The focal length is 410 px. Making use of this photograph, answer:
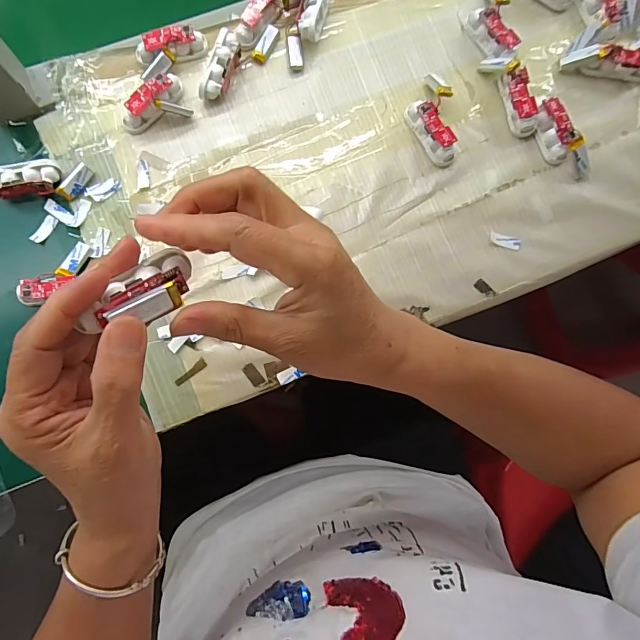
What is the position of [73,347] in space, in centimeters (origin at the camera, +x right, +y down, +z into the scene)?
(-12.0, 1.3, 18.8)

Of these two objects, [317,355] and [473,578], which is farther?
[473,578]

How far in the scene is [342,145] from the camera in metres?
0.372

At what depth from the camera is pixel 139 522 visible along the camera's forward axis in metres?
0.213

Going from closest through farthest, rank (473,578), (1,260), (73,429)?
1. (73,429)
2. (473,578)
3. (1,260)

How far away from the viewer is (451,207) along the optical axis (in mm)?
378

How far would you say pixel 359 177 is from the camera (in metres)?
0.371

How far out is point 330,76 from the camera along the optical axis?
37.8cm

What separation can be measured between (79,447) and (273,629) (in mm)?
177

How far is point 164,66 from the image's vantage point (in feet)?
1.134

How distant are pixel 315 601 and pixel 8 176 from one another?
1.298 ft

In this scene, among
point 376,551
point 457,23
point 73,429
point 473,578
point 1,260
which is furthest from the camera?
point 457,23

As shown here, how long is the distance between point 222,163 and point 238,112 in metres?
0.051

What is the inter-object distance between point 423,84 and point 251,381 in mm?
309

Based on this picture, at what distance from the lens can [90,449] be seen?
0.577 ft

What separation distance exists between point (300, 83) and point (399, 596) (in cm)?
40.5

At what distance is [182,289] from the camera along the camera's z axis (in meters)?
0.197

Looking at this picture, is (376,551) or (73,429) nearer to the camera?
(73,429)

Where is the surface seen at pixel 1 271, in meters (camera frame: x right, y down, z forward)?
(-0.299, -0.046, 0.354)

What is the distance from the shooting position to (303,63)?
0.372 metres

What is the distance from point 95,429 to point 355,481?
0.286 m

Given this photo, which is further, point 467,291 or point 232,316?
point 467,291

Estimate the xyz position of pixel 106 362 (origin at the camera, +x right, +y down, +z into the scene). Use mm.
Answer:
(-93, 18, 168)
